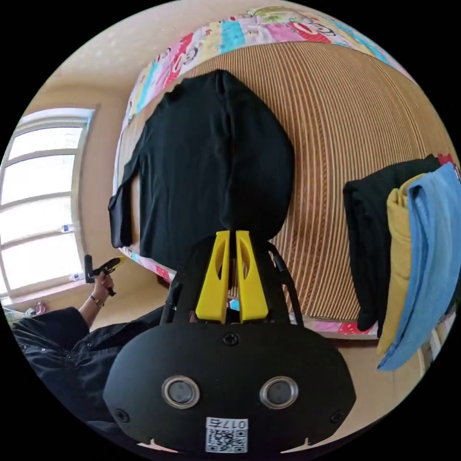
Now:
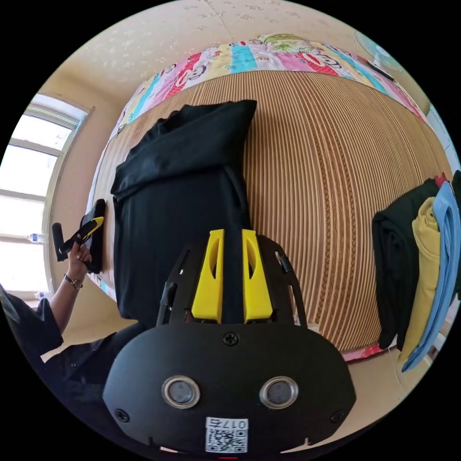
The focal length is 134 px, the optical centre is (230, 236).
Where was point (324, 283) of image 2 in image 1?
[293, 247]
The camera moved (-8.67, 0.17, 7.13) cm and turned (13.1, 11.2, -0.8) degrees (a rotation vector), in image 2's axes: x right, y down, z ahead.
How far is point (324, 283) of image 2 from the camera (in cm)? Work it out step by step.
Match in image 1: (293, 247)
Lens distortion: too large to triangulate
Estimated depth ≈ 19.1 cm
